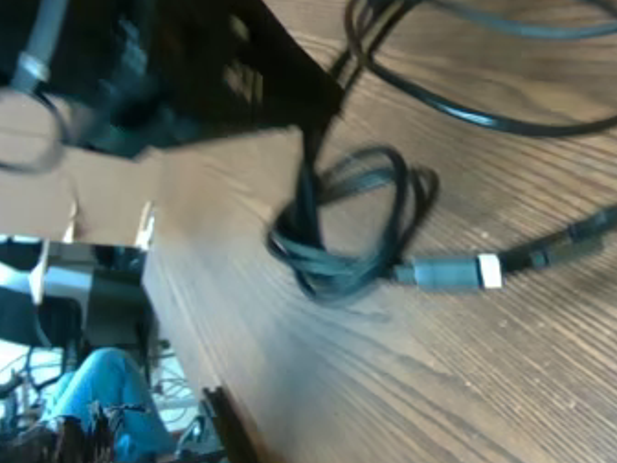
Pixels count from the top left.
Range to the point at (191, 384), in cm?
74.3 cm

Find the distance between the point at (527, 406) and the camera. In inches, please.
10.8 in

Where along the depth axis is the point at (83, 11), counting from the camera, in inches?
7.7 in

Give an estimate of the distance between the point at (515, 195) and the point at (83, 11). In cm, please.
20.6 cm

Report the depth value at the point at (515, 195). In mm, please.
293 mm

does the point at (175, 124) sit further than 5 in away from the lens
Yes

